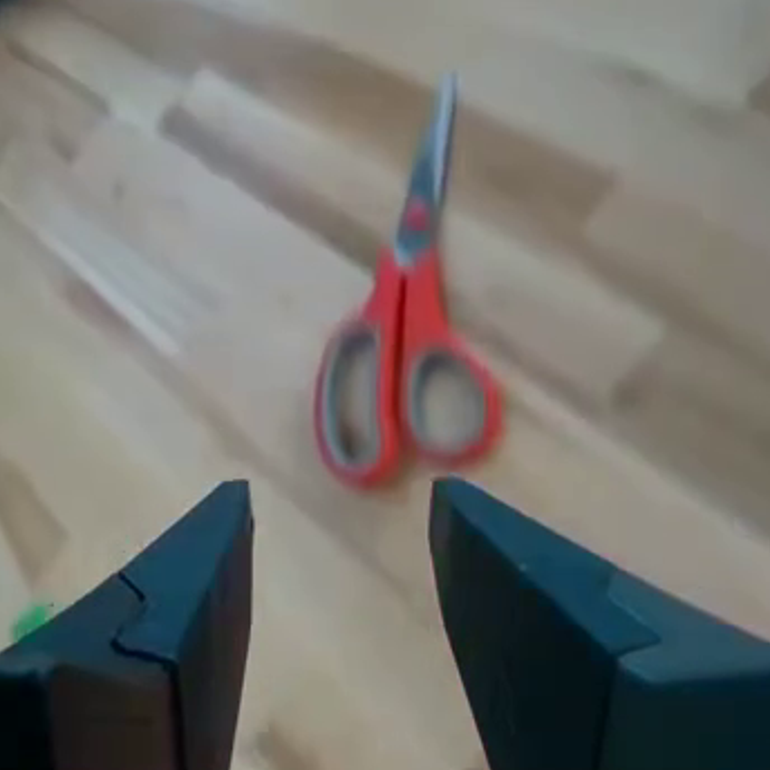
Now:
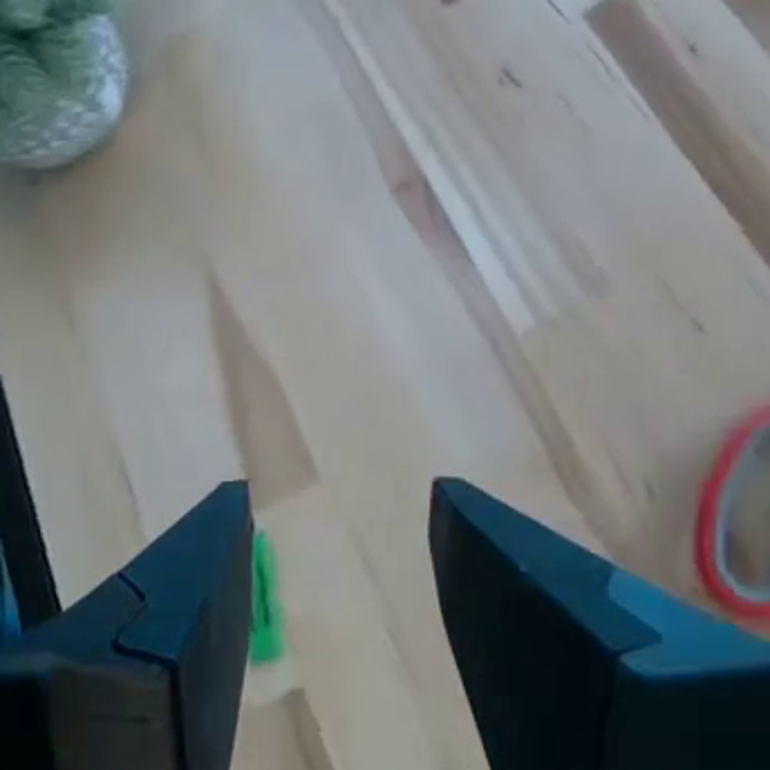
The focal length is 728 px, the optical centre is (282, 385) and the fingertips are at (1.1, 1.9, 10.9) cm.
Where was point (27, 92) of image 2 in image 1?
out of view
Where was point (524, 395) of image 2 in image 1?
[191, 401]
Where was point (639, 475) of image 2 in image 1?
[283, 420]
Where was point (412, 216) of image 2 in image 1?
[86, 315]
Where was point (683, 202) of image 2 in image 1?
[251, 220]
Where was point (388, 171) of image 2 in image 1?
[61, 291]
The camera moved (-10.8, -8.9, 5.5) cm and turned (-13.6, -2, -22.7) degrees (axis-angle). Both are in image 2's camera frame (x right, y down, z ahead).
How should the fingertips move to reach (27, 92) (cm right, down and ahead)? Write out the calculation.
In image 1: out of view, so can't triangulate
Depth by eye ≈ 30.1 cm
Right of the camera = (x − centre x) × depth ÷ focal length = (27 − 282) × 30.1 ÷ 728 = -10.5 cm
Down from the camera = (y − centre y) × depth ÷ focal length = (92 − 385) × 30.1 ÷ 728 = -12.1 cm
Offset = (right, down, depth) − fingertips = (-10.5, -12.1, 30.1) − (1.1, 1.9, 10.9) = (-11.6, -14.0, 19.2) cm
Between the fingers? no
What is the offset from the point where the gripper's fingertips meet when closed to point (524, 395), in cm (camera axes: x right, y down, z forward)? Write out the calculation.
In image 1: (191, 401)
Lens distortion: small
Without the rotation = (191, 401) rotated by (13.6, 2, 22.7) degrees = (249, 198)
Shift in x = 249 − 524 = -275 px
Pixels from centre = 249 − 282 = -33 px
Depth = (focal length × move right − pixels from centre × move ahead) ÷ shift = (728 × (-10.8) − (-33) × 5.5) ÷ (-275) = (-7862.4 − (-181.5)) ÷ (-275) = -7680.9 ÷ (-275) = 27.9 cm
Right of the camera = (x − centre x) × depth ÷ focal length = (524 − 282) × 27.9 ÷ 728 = 9.3 cm
Down from the camera = (y − centre y) × depth ÷ focal length = (395 − 385) × 27.9 ÷ 728 = 0.4 cm
Offset = (right, down, depth) − fingertips = (9.3, 0.4, 27.9) − (1.1, 1.9, 10.9) = (8.2, -1.5, 17.0) cm
Between the fingers? no
